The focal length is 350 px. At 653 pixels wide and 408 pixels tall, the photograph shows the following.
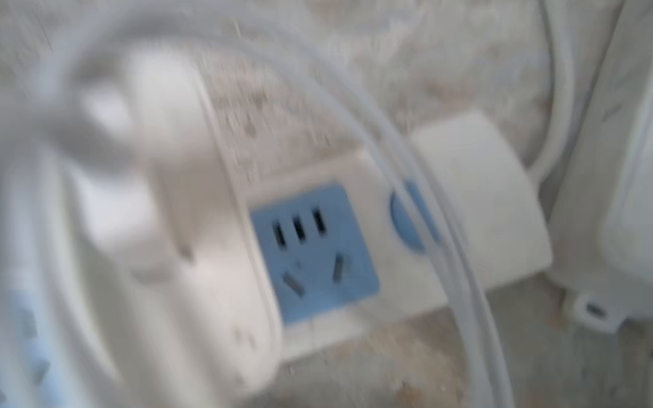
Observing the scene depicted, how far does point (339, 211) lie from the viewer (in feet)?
0.358

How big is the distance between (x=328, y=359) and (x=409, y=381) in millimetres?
29

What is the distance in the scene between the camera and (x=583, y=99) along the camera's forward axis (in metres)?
0.169

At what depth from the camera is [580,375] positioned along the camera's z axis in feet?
0.438

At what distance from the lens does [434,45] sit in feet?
0.558

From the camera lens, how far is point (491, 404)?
4.90 inches

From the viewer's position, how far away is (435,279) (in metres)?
0.107

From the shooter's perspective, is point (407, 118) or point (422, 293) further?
point (407, 118)

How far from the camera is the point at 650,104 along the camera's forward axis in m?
0.133

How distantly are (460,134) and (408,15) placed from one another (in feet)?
0.248

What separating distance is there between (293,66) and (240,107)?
0.094 ft

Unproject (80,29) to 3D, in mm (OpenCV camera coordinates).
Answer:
(-110, -73, 149)

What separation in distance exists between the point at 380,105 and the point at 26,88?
0.152 metres

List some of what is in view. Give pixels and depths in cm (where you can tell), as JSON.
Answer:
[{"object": "white charger plug", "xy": [202, 270]}, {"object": "free blue socket", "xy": [314, 253], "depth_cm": 10.4}]

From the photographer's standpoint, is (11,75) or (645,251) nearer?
(645,251)

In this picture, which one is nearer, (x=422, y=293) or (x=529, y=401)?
(x=422, y=293)

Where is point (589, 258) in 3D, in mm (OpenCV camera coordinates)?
(76, 17, 119)

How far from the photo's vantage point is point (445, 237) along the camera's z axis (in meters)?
0.110
